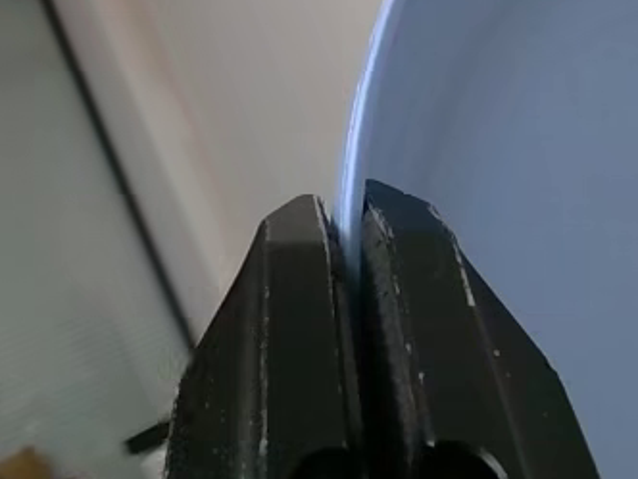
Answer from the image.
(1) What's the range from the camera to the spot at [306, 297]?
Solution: ~7.2 cm
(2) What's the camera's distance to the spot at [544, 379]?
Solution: ~6.9 cm
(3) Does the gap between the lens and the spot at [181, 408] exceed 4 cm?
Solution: yes
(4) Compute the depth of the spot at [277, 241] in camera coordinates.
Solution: ~7.7 cm
